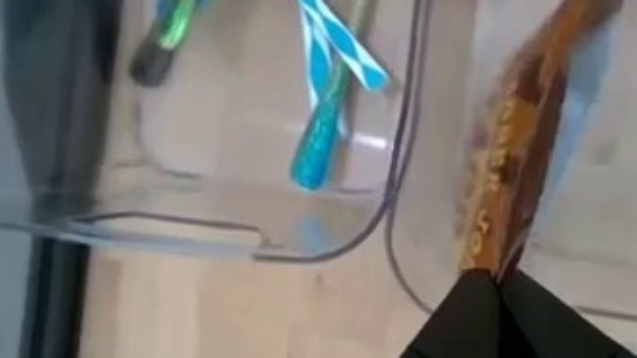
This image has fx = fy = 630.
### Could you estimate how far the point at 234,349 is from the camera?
Around 0.329 m.

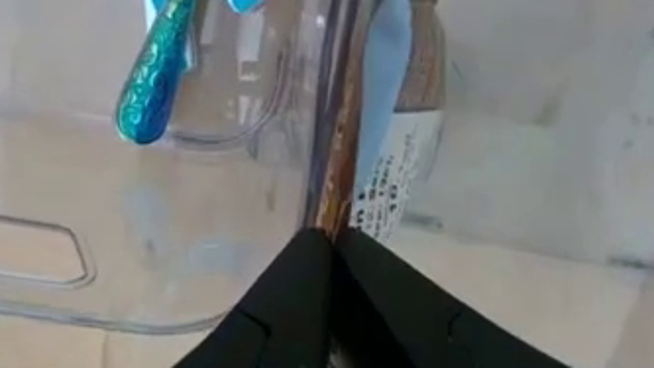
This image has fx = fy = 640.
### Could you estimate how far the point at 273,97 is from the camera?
Around 0.219 m.

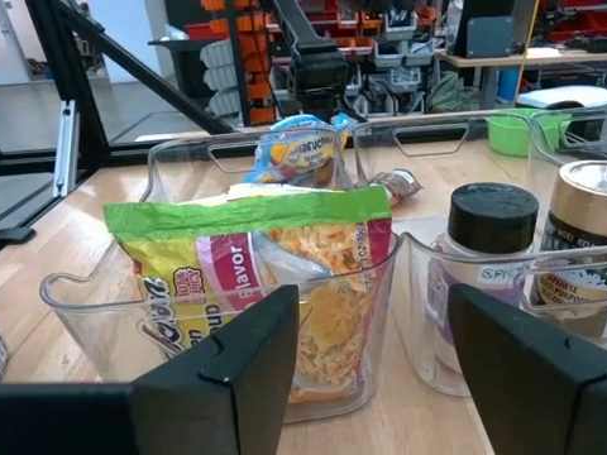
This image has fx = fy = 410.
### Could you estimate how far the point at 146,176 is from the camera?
Around 0.632 m.

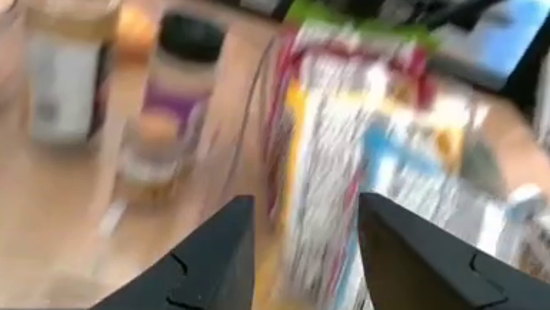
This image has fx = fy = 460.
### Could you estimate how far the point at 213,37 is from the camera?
Around 0.291 m.

